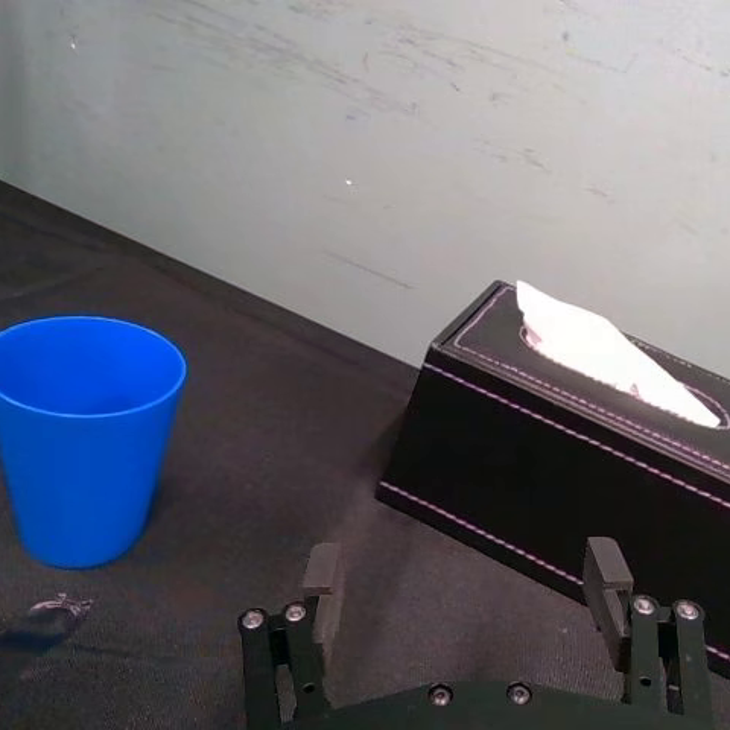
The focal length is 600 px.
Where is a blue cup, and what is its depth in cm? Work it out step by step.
Pixel: (82, 388)
Endpoints: (69, 316), (127, 549)
Size in pixels = sqrt((127 - 69)^2 + (549 - 316)^2) = 240 px
Physical size ≈ 9.4 cm
Distance from the camera = focal length * physical size / size in pixels = 600 * 9.4 / 240 = 23.5 cm
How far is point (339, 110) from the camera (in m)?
0.654
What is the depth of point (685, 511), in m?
0.257
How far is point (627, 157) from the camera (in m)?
0.574
